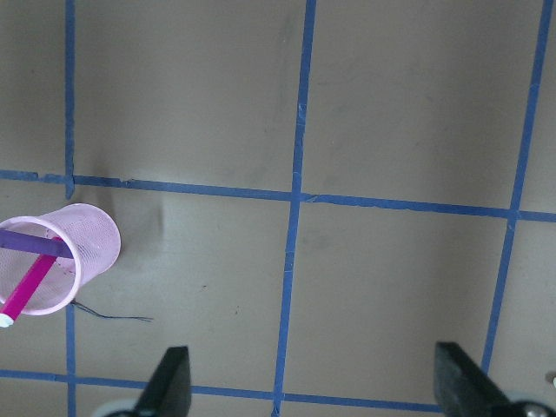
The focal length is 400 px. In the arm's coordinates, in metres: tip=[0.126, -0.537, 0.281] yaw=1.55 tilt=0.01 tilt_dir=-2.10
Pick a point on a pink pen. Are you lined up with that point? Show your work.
Pink pen: at (28, 286)
Going straight down, the gripper lands at: (294, 233)
Offset right in the picture ≈ -0.234 m
Offset up in the picture ≈ -0.024 m
Picture right, in the arm's axes = (cos(yaw), sin(yaw)) = (cos(1.55), sin(1.55)) = (0.021, 1.000)
Picture up, in the arm's axes = (-sin(yaw), cos(yaw)) = (-1.000, 0.021)
Move = offset right × picture right + offset up × picture up = -0.234 × (0.021, 1.000) + (-0.024) × (-1.000, 0.021) = (0.019, -0.235) m
Goal = tip + move = (0.126, -0.537) + (0.019, -0.235) = (0.145, -0.772) m
Length of the move = √(0.019² + (-0.235)²) = 0.236 m
Lined up (within 0.02 m)? 0.236 ≥ 0.02, so no
